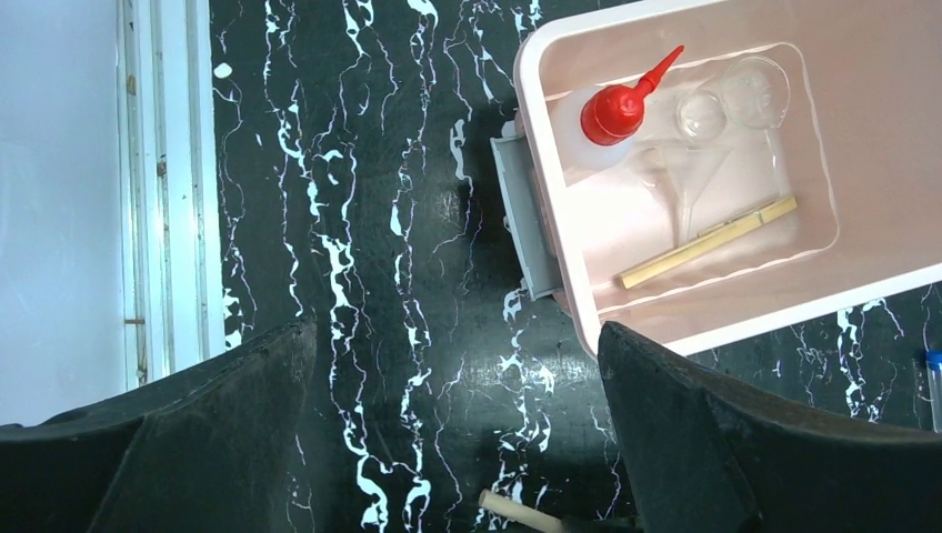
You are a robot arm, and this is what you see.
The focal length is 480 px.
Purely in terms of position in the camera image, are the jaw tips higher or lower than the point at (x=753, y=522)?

In the camera image, the jaw tips appear higher than the point at (x=753, y=522).

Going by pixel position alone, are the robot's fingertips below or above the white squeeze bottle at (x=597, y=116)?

The robot's fingertips appear below the white squeeze bottle at (x=597, y=116) in the photo.

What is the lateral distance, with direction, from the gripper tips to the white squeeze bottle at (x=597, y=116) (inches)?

For the white squeeze bottle at (x=597, y=116): 3.3 in right.

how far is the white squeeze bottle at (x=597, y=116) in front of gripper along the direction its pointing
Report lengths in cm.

17.6 cm or so.

